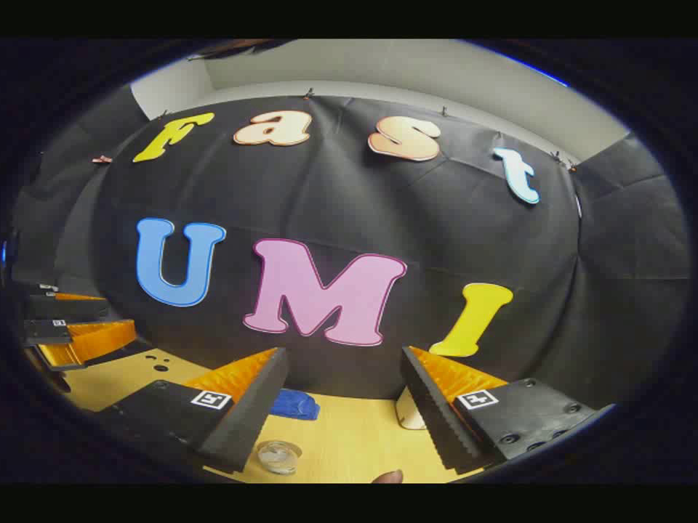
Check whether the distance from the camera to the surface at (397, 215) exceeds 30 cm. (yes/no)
Yes
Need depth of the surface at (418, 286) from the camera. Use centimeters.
68 cm
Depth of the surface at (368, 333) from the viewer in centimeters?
67 cm
